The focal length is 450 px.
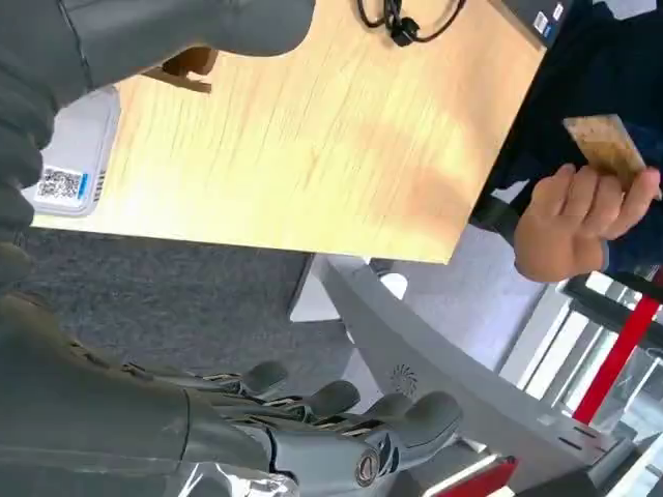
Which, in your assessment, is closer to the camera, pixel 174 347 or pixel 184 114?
pixel 184 114

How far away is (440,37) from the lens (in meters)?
0.440

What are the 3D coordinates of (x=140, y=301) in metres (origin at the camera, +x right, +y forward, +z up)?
(-0.523, 1.218, -0.146)

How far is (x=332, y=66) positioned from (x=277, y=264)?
3.673 feet

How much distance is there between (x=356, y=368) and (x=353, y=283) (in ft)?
2.193

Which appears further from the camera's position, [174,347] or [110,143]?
[174,347]

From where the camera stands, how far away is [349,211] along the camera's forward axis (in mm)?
469

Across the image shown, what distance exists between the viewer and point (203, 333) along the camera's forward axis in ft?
4.603

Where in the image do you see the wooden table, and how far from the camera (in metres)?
(324,145), 0.411 metres

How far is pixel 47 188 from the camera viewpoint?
0.860 ft

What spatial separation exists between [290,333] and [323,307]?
0.523 ft

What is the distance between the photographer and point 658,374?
2925 mm

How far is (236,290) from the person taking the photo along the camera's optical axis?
1.405 metres

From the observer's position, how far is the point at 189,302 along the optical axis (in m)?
1.316

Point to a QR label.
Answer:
(59, 184)

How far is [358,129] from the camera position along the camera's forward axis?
0.428m

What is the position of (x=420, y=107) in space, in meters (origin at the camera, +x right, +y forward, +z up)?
(0.092, 0.466, 0.147)

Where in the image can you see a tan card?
(605, 145)

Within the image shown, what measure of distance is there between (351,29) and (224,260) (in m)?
1.029

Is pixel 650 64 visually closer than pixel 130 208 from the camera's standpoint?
No
